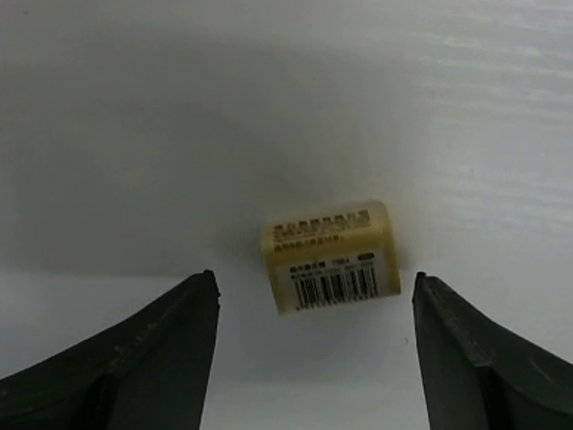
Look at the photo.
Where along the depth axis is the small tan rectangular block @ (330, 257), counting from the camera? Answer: 14.2 centimetres.
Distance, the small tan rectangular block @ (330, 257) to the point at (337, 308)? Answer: That's roughly 2.5 centimetres.
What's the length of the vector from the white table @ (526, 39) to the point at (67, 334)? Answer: Somewhere around 14.2 centimetres.
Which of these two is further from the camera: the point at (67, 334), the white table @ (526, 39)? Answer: The point at (67, 334) is further away.
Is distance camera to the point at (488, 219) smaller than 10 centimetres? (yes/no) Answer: no
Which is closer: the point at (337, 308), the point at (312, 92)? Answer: The point at (312, 92) is closer to the camera.
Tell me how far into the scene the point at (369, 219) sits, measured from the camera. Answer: It's about 14.2 centimetres away.
